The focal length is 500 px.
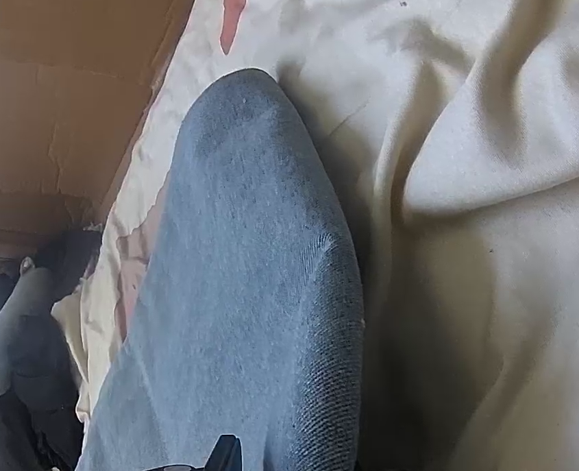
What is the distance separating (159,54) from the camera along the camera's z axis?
1.846 feet

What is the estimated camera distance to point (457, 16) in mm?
157

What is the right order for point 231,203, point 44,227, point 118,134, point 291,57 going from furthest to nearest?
point 44,227
point 118,134
point 291,57
point 231,203

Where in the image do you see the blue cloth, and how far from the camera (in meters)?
[249, 288], 0.185 meters

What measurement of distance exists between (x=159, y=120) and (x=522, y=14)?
0.402 m

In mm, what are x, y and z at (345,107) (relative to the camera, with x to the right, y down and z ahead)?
(23, -54, 211)

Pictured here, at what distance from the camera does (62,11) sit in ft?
1.578

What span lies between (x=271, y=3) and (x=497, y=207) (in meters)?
0.218

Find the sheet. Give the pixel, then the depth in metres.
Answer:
(529, 171), 0.121 metres

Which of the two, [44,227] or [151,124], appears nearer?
[151,124]

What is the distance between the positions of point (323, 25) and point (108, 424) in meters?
0.347

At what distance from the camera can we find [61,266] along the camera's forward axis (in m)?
0.791

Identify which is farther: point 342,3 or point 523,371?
point 342,3

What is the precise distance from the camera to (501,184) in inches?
5.07

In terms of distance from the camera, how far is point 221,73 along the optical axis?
351mm

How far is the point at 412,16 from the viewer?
178 millimetres

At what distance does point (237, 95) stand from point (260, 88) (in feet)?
0.035

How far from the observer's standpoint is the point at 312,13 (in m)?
0.249

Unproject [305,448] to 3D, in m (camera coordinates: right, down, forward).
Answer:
(0.003, 0.044, 0.101)
